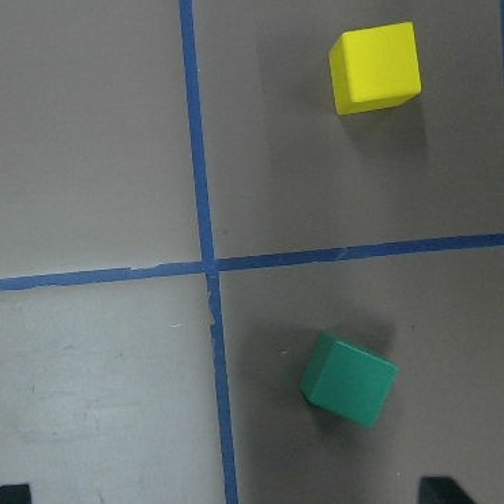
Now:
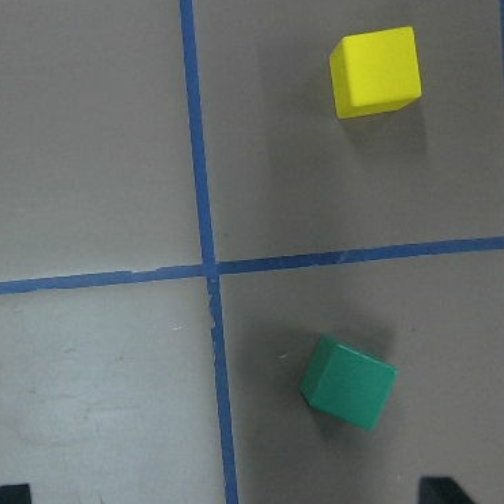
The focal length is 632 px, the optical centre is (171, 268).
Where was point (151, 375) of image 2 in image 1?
[151, 372]
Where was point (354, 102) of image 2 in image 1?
[354, 98]
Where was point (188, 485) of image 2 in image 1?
[188, 482]
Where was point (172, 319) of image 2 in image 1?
[171, 316]
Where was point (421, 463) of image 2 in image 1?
[421, 461]
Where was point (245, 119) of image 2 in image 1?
[245, 115]
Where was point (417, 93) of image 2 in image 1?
[417, 89]
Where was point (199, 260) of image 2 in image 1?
[198, 257]
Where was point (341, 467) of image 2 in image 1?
[340, 465]
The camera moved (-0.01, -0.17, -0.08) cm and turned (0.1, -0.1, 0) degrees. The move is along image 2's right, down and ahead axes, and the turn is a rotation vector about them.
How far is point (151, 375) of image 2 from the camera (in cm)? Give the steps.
In image 1: (151, 372)
Lens distortion: small
Without the rotation = (151, 372) rotated by (-0.1, 0.1, 0) degrees = (152, 373)
Parallax in y = 373 - 375 = -2 px, too small to triangulate
Estimated depth ≈ 50.3 cm
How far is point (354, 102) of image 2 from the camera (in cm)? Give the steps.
In image 1: (354, 98)
Lens distortion: small
Without the rotation = (354, 98) rotated by (-0.1, 0.1, 0) degrees = (355, 99)
Parallax in y = 99 - 102 = -3 px, too small to triangulate
Estimated depth ≈ 44.1 cm
